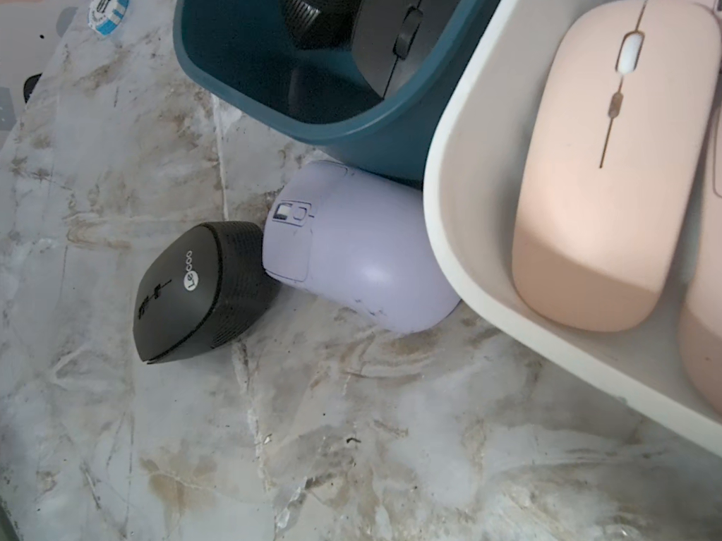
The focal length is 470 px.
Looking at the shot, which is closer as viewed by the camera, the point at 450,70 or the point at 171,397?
the point at 450,70

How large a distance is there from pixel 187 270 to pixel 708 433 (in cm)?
23.4

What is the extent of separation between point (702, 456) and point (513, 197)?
0.11 m

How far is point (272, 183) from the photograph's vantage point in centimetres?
29.1

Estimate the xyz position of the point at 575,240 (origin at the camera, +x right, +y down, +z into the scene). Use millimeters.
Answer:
(74, -10, 154)

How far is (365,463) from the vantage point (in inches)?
8.18

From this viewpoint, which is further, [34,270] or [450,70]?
[34,270]

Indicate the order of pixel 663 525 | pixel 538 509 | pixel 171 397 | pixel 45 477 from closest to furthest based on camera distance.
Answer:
pixel 663 525
pixel 538 509
pixel 171 397
pixel 45 477

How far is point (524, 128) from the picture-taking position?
6.85 inches

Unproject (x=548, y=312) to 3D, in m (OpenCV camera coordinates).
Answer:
(0.070, 0.014, 0.166)

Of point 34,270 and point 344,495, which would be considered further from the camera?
point 34,270

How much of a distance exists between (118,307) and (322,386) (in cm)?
17.2

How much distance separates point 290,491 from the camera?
0.23 meters

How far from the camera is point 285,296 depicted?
26.1 centimetres

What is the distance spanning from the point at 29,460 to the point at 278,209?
0.25 m

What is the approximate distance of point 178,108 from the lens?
361mm

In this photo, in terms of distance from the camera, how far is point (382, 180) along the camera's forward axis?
0.21 meters

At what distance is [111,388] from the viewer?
0.32m

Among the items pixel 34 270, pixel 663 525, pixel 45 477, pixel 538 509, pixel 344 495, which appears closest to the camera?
pixel 663 525

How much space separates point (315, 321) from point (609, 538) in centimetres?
15.9

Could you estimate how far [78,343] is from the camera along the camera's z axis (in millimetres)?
351

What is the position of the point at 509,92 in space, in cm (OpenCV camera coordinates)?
(5.2, -5.7, 16.1)

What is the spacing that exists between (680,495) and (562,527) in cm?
4.2
